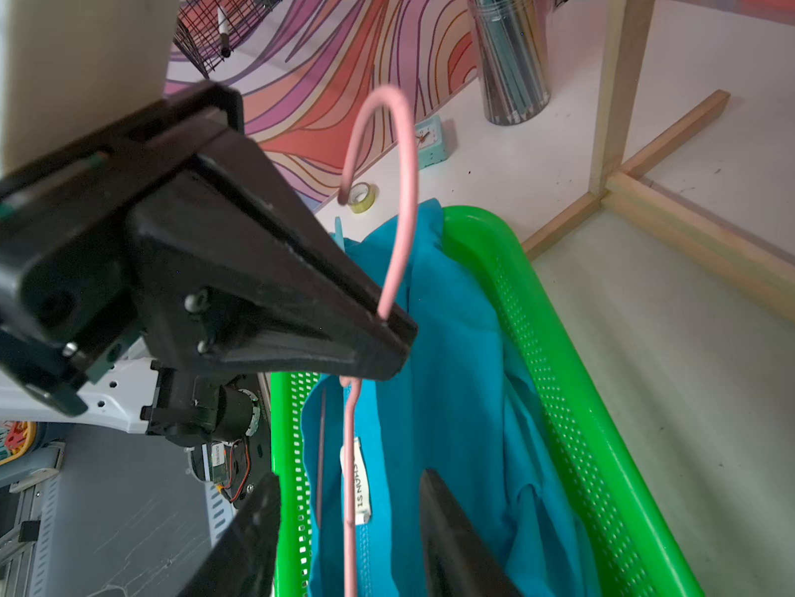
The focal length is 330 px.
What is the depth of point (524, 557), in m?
0.206
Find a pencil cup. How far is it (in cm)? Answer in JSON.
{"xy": [511, 67], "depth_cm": 40.3}
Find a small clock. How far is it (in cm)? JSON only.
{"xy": [432, 146], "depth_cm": 47.9}
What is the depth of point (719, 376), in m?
0.267
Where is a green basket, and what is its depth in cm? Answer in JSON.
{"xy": [640, 560], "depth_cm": 19.3}
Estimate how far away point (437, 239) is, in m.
0.325
